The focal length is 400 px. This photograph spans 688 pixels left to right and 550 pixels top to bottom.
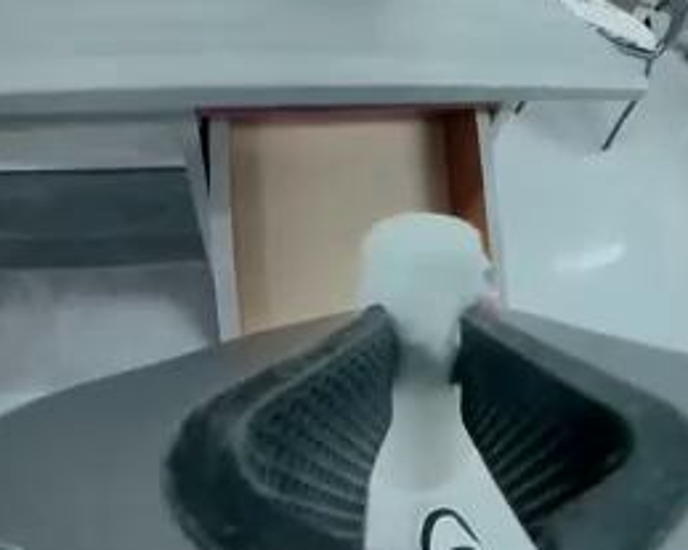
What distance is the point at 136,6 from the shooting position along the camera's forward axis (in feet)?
0.527

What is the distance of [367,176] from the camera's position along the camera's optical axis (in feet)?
0.961

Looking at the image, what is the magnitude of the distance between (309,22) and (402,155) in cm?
14.3

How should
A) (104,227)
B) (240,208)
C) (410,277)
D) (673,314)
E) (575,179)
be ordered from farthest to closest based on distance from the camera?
(575,179), (673,314), (104,227), (240,208), (410,277)

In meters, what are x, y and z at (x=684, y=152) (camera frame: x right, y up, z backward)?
(1.465, 0.417, -1.312)

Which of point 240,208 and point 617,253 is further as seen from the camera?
point 617,253

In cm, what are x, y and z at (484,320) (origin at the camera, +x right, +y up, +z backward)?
(3.8, -1.4, -11.0)

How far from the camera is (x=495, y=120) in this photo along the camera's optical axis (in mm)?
253

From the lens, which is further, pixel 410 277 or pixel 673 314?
pixel 673 314

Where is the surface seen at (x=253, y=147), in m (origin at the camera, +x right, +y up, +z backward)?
(-0.065, 0.085, -0.271)

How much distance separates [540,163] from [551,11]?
3.422 feet

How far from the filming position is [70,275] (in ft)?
2.162

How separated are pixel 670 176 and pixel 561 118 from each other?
510mm

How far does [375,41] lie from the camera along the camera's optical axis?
0.173 m

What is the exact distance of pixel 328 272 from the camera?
0.299m

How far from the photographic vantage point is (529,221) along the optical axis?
1.043m

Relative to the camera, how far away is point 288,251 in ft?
0.949

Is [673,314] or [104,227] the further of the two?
[673,314]

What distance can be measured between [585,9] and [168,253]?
1398mm

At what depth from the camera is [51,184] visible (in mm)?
594

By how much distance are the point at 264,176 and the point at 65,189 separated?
0.517 metres

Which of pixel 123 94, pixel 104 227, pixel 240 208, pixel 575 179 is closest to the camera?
pixel 123 94

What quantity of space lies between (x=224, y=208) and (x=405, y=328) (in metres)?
0.139
